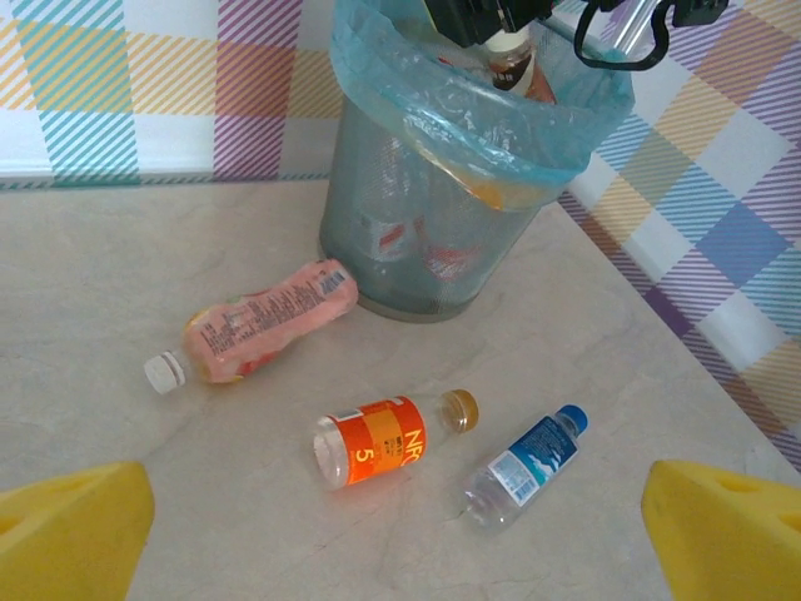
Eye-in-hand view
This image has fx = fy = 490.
<question>Suppose the image were accidentally flipped horizontally. Would the orange bottle at 382,441 then show up to the right or left of the pink bottle at 257,336?
A: left
B: right</question>
<answer>A</answer>
<question>After turning the image 90 degrees counterclockwise, is the pink bottle at 257,336 below or above the orange bottle at 382,441?
A: above
B: below</question>
<answer>B</answer>
